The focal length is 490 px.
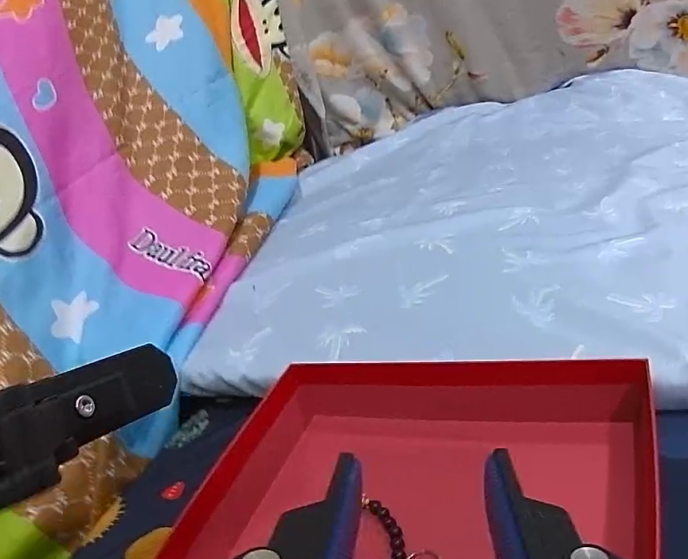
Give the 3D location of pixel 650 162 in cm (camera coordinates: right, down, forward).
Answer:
(37.5, -16.1, 52.5)

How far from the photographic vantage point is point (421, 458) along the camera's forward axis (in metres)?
0.289

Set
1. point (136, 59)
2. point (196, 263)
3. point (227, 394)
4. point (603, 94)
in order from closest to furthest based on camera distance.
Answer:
point (227, 394) < point (196, 263) < point (136, 59) < point (603, 94)

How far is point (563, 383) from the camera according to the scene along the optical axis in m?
0.259

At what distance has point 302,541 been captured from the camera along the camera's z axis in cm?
8.3

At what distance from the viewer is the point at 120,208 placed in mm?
565

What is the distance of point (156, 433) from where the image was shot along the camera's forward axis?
410 mm

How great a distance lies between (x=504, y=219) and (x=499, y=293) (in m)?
0.144

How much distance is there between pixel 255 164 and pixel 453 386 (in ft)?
2.154

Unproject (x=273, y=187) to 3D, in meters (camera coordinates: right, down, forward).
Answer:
(-0.110, -0.142, 0.746)

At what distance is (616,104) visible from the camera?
2.507ft

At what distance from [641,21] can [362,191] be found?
64.0cm

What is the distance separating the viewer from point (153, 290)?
502 millimetres

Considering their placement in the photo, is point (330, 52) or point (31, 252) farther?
point (330, 52)

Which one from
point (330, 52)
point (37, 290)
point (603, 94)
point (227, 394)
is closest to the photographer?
point (227, 394)

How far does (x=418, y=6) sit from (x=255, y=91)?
372mm

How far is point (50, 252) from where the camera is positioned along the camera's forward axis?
0.477m

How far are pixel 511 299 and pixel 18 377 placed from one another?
0.437 meters

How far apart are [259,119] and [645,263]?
2.353 ft

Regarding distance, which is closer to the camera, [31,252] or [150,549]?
[150,549]

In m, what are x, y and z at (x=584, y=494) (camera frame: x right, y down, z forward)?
(0.126, 0.113, 0.221)

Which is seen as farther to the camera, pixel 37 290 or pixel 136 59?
pixel 136 59

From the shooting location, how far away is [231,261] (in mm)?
565
